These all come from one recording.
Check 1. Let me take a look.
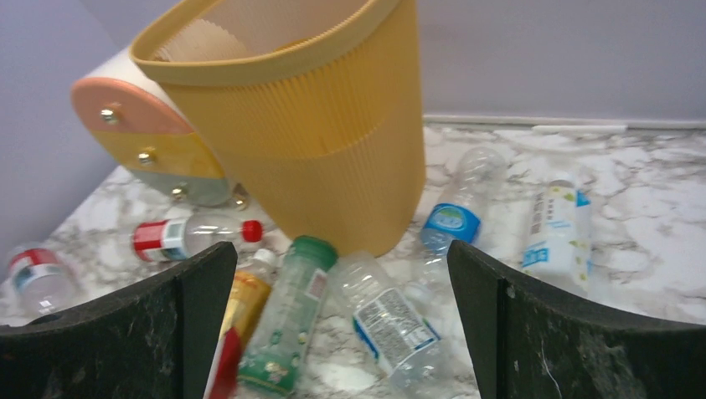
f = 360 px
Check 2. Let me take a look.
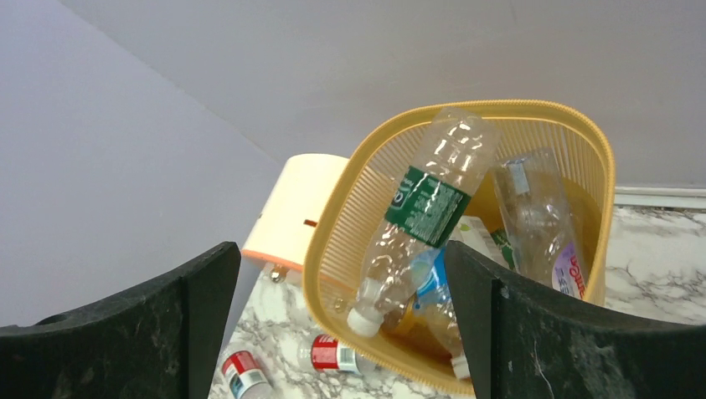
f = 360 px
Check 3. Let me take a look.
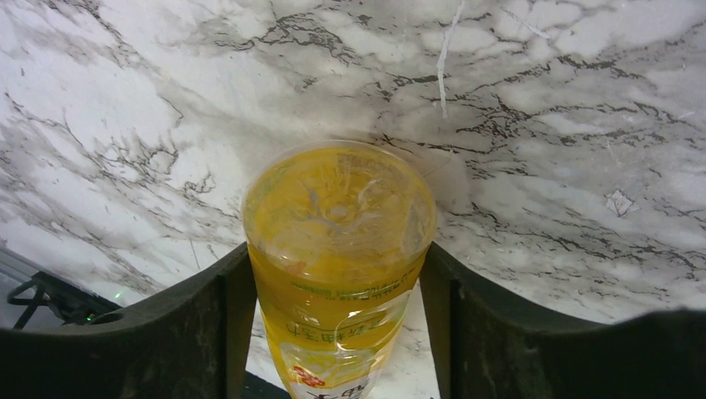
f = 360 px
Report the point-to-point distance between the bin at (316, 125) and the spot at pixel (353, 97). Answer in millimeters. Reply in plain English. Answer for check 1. Straight-line distance, the bin at (316, 125) to the spot at pixel (353, 97): 37 millimeters.
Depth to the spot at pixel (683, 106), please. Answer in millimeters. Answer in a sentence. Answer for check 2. The camera sees the spot at pixel (683, 106) at a depth of 362 millimeters.
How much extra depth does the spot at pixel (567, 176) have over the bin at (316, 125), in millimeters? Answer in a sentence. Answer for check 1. From the camera, the spot at pixel (567, 176) is more distant than the bin at (316, 125) by 180 millimeters.
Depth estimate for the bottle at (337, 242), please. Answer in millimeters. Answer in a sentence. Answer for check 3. The distance from the camera to the bottle at (337, 242) is 115 millimeters.
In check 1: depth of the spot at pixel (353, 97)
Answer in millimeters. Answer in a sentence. From where the picture was taken, the spot at pixel (353, 97) is about 290 millimeters away.
